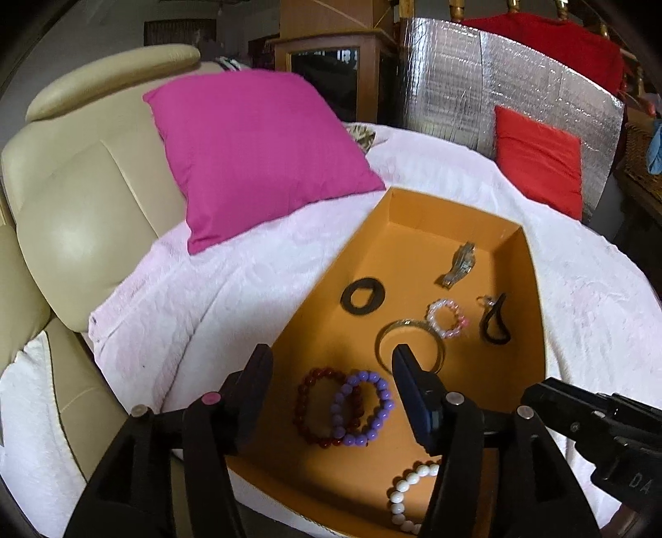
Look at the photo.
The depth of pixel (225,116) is 33.0 centimetres.
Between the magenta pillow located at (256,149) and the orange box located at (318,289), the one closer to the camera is the orange box.
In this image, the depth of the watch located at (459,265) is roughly 28.2 centimetres.
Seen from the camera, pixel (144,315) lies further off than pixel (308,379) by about 7.0 centimetres.
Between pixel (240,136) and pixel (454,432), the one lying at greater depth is pixel (240,136).
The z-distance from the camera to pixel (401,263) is 29.6 centimetres.
